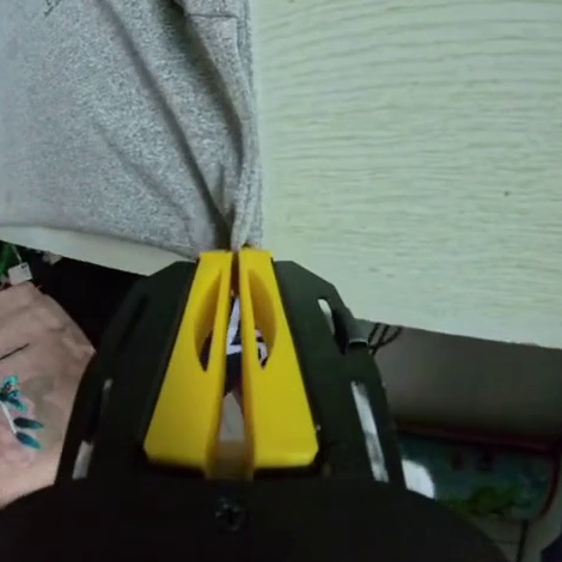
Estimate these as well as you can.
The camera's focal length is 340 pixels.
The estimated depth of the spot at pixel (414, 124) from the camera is 109 mm.
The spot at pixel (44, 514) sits 40 mm from the camera.
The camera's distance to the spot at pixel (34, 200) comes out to 291 mm.
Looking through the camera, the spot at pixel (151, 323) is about 85 mm away.
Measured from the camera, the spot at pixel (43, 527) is 38 mm away.
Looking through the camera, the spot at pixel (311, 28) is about 109 mm away.
